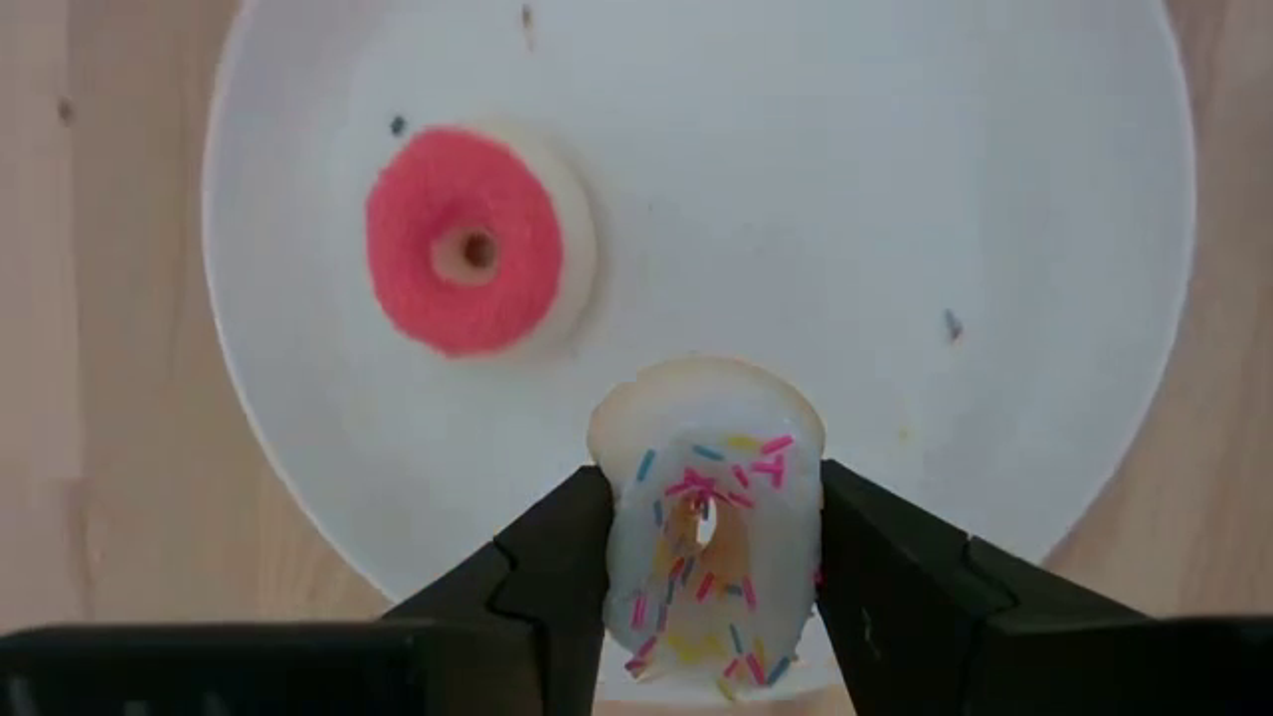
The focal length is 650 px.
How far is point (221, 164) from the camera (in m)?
0.128
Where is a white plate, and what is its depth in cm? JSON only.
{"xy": [868, 162], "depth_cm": 13.6}
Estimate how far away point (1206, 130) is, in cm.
13.6
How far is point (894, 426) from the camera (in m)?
0.146
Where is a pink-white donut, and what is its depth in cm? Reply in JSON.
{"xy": [480, 217], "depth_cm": 12.5}
